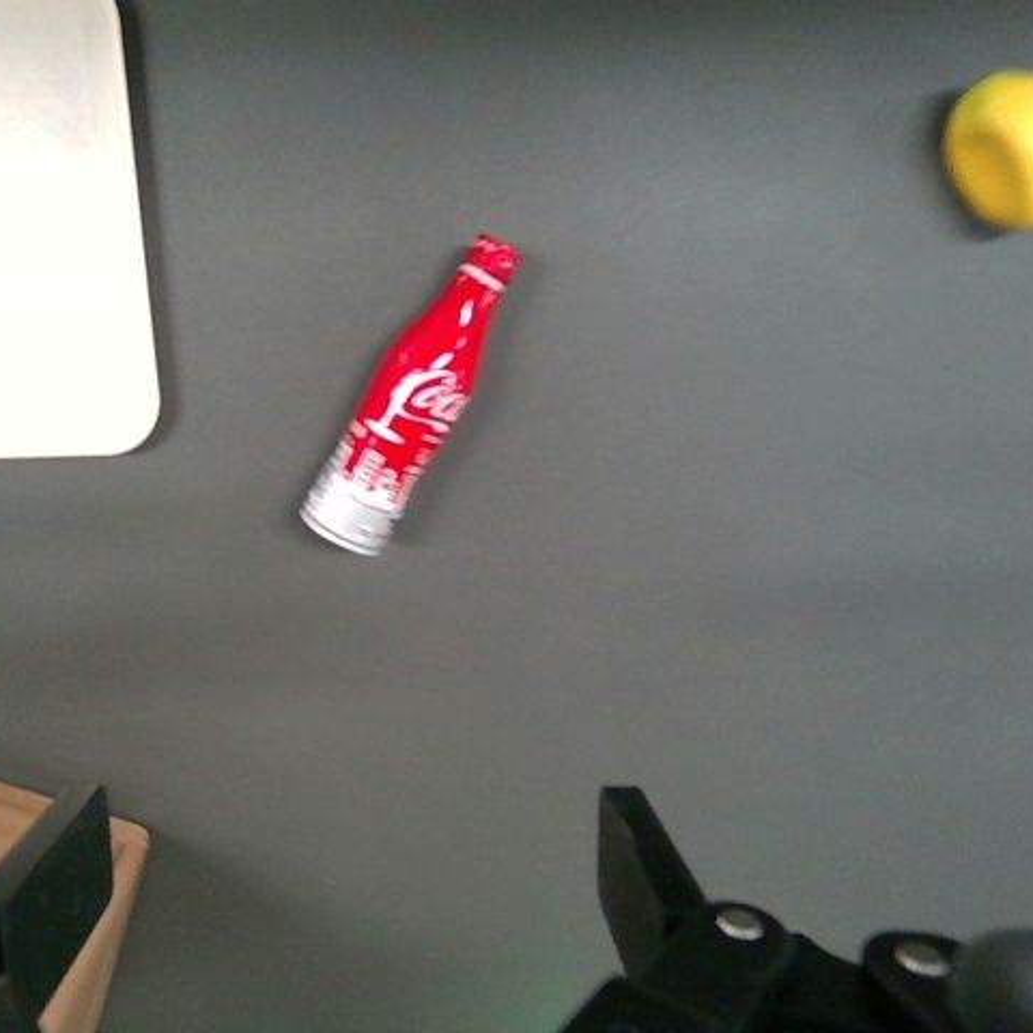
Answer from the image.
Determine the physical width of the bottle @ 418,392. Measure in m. 0.049 m
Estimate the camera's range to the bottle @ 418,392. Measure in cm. 44.3 cm
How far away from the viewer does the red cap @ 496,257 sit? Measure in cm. 44.0 cm
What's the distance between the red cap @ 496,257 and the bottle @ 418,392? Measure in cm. 8.3 cm
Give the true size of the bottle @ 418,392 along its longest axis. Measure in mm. 186 mm
